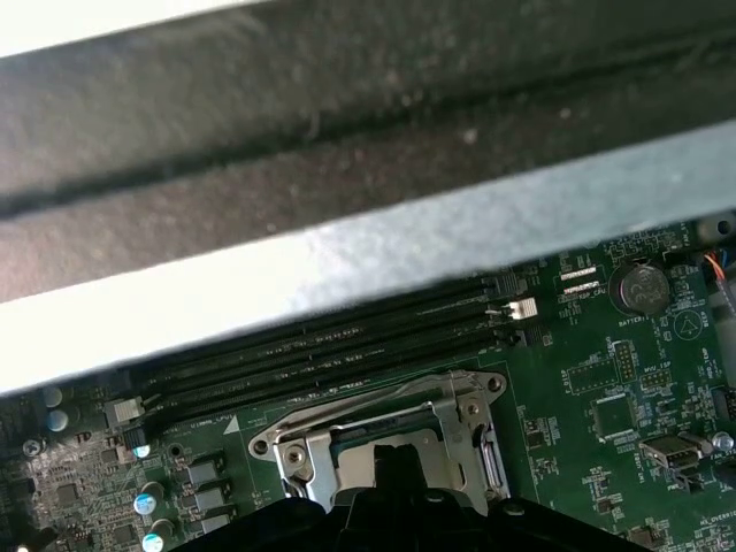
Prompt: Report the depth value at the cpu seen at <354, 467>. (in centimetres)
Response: 17.3 cm.

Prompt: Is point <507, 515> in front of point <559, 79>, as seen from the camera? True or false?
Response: False.

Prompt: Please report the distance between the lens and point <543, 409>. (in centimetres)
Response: 18.5 cm.

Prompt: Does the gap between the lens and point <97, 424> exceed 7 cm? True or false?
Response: True.

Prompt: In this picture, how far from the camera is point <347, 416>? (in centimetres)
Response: 17.7 cm.

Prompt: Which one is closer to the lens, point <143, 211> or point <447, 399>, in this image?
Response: Point <143, 211>.

